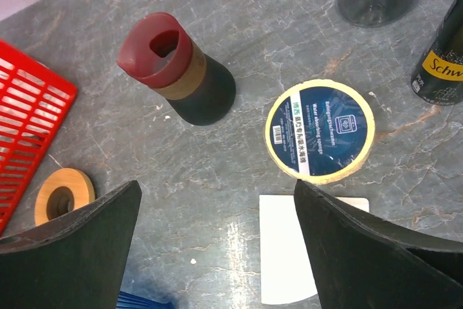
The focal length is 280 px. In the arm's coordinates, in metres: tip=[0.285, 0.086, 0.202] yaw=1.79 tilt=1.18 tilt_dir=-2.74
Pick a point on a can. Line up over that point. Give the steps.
Can: pixel (453, 72)
Spot straight below the gripper: (285, 208)
Gap right in the picture ~ 0.152 m
Gap up in the picture ~ 0.095 m
Picture right, in the arm's axes = (cos(yaw), sin(yaw)) = (cos(1.79), sin(1.79)) = (-0.217, 0.976)
Picture up, in the arm's axes = (-sin(yaw), cos(yaw)) = (-0.976, -0.217)
Move = gap right * picture right + gap up * picture up = 0.152 * (-0.217, 0.976) + 0.095 * (-0.976, -0.217) = (-0.126, 0.128) m
Goal = tip + move = (0.285, 0.086) + (-0.126, 0.128) = (0.159, 0.214) m
Distance to move = sqrt((-0.126)**2 + 0.128**2) = 0.180 m
Lined up before the move (within 0.02 m)? 0.180 >= 0.02, so no
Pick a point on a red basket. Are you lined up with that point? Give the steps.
Red basket: pixel (11, 99)
Spot straight below the gripper: (285, 208)
Gap right in the picture ~ -0.380 m
Gap up in the picture ~ 0.170 m
Picture right, in the arm's axes = (cos(yaw), sin(yaw)) = (cos(1.79), sin(1.79)) = (-0.217, 0.976)
Picture up, in the arm's axes = (-sin(yaw), cos(yaw)) = (-0.976, -0.217)
Move = gap right * picture right + gap up * picture up = -0.380 * (-0.217, 0.976) + 0.170 * (-0.976, -0.217) = (-0.083, -0.408) m
Goal = tip + move = (0.285, 0.086) + (-0.083, -0.408) = (0.202, -0.322) m
Distance to move = sqrt((-0.083)**2 + (-0.408)**2) = 0.416 m
Lined up (within 0.02 m)? 0.416 >= 0.02, so no
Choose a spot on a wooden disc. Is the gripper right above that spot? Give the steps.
Wooden disc: pixel (67, 191)
Spot straight below the gripper: (285, 208)
Gap right in the picture ~ -0.332 m
Gap up in the picture ~ 0.036 m
Picture right, in the arm's axes = (cos(yaw), sin(yaw)) = (cos(1.79), sin(1.79)) = (-0.217, 0.976)
Picture up, in the arm's axes = (-sin(yaw), cos(yaw)) = (-0.976, -0.217)
Move = gap right * picture right + gap up * picture up = -0.332 * (-0.217, 0.976) + 0.036 * (-0.976, -0.217) = (0.037, -0.332) m
Goal = tip + move = (0.285, 0.086) + (0.037, -0.332) = (0.322, -0.246) m
Distance to move = sqrt(0.037**2 + (-0.332)**2) = 0.334 m
Lined up (within 0.02 m)? 0.334 >= 0.02, so no
